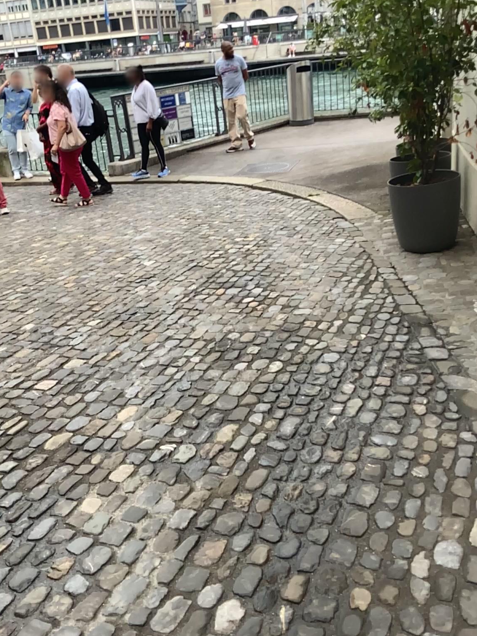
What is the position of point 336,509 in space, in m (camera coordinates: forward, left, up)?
(2.37, -0.35, -0.68)

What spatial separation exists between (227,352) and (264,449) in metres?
1.00

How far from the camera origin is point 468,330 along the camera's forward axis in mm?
3665

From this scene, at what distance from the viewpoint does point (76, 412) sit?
3188mm

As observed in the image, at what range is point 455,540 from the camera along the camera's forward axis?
7.11ft

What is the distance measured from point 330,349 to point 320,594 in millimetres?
1766

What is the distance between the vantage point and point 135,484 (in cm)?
260

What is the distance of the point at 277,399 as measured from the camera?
3158 mm

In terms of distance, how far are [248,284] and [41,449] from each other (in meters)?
2.20

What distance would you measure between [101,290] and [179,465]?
248 cm

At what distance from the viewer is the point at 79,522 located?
7.91 feet

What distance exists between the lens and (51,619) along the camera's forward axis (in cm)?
200

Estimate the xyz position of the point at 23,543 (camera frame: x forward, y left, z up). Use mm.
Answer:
(2329, 749, -786)

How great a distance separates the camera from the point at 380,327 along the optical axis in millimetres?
3842

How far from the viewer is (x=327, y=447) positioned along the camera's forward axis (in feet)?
9.03

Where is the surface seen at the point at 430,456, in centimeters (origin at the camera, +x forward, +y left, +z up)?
(262, -75, -54)

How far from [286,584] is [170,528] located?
0.49 meters
